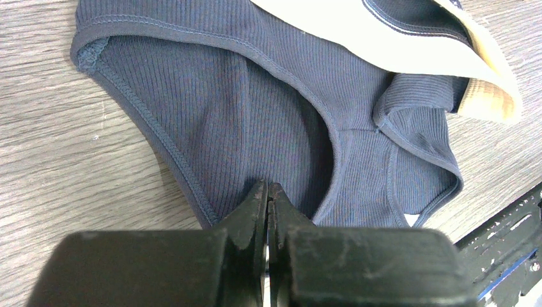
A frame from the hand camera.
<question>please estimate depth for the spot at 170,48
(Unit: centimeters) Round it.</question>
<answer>Around 12 centimeters.</answer>
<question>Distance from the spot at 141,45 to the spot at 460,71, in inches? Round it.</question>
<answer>Around 7 inches.</answer>
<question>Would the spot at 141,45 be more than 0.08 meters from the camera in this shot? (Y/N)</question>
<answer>Y.</answer>
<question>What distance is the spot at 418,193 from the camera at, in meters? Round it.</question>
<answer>Around 0.20 meters.</answer>
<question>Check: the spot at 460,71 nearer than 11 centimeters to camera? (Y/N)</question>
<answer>N.</answer>
